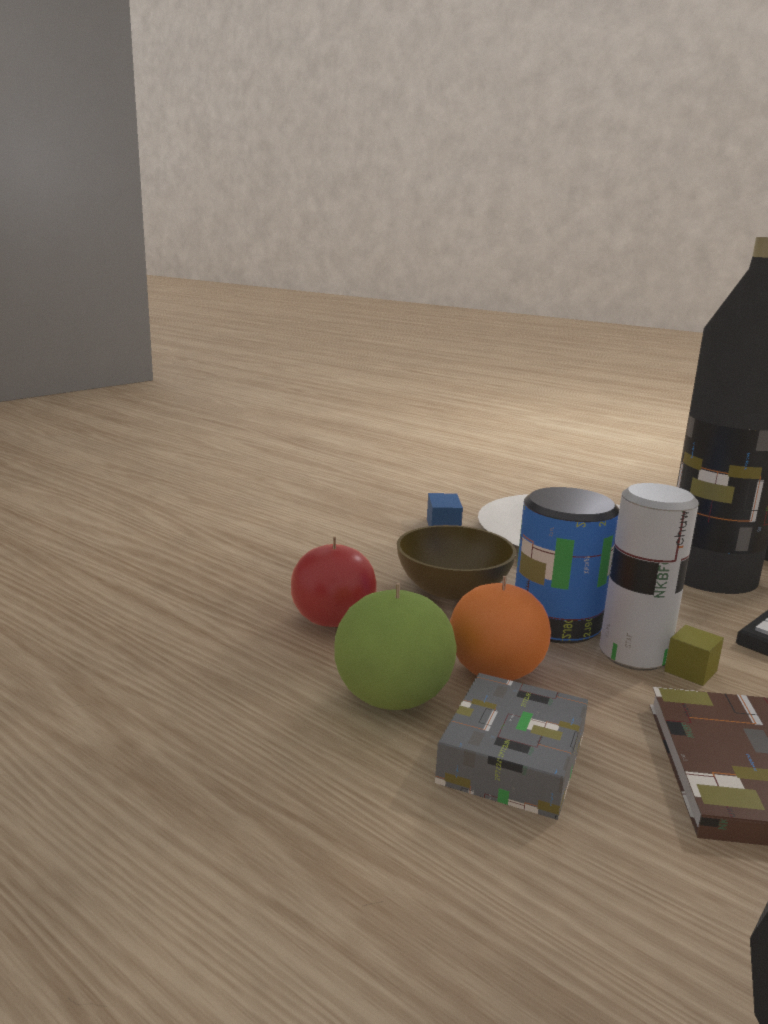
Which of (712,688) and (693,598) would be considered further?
(693,598)

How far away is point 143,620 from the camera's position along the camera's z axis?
63.5 cm

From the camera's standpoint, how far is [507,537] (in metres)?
0.801

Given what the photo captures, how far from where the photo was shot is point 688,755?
470mm

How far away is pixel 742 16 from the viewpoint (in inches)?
98.82

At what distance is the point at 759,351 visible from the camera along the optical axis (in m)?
0.652

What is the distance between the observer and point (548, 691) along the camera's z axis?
50.5cm

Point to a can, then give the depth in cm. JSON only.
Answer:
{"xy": [647, 574], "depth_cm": 56.1}

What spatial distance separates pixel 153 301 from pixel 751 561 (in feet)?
9.496

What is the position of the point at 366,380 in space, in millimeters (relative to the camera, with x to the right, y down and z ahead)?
(-38, -282, 1682)

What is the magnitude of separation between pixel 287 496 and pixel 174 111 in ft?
13.321

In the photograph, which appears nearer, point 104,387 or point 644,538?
point 644,538

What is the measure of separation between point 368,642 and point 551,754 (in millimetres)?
129

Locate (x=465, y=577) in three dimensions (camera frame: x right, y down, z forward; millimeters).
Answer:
(68, 55, 653)

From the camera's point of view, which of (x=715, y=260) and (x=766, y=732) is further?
(x=715, y=260)

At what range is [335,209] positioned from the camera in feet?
12.192

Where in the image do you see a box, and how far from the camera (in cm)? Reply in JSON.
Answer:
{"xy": [513, 744], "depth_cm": 45.1}

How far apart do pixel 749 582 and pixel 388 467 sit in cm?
49.5

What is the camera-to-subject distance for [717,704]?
1.717 ft
